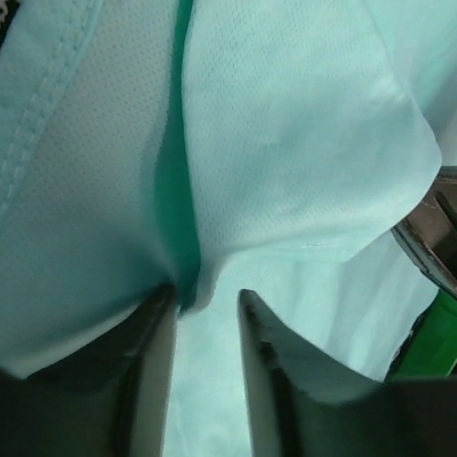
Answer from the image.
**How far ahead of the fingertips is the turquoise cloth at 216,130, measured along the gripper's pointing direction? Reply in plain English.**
Depth-wise, along the approach, the turquoise cloth at 216,130 lies in front of the fingers by 29 millimeters.

